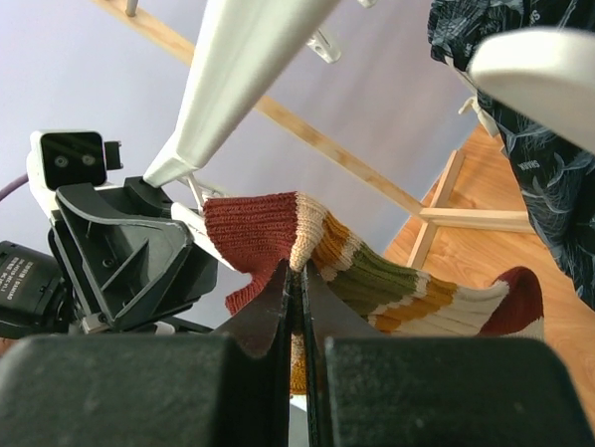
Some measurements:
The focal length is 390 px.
Locate the striped sock and estimate the distance from the camera (cm). If something is missing from the image, reply not visible.
(385, 278), 14.6 centimeters

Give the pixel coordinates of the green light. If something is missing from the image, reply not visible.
not visible

